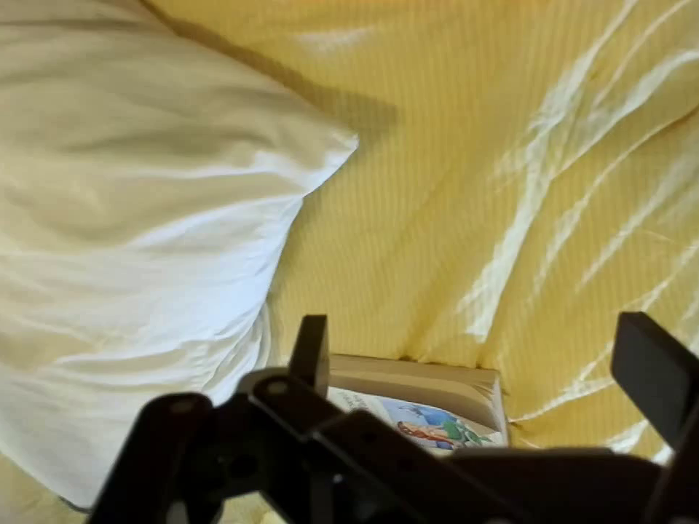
### Depth comparison between the book at (425, 415) and the point at (266, 238): which is farther? Answer in JSON.
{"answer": "book at (425, 415)"}

### How much distance separates the camera from the point at (403, 375), in mm? Answer in JSON.
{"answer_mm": 557}

### Could you figure out which of the point at (44, 372) and the point at (185, 399) is farther away? Answer in JSON.
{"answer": "point at (44, 372)"}

### What is the distance between the camera and the point at (179, 302), in mm? Answer in JSON.
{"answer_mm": 456}

### How far away from the viewer does the point at (357, 457) sit, in mm? Answer in JSON.
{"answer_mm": 86}

### What's the depth of the point at (223, 363) in this frame, in mm? Answer in JSON.
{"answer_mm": 559}

### How far is the book at (425, 415) away from the point at (266, 238), in mm? Answer in JSON.
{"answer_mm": 266}

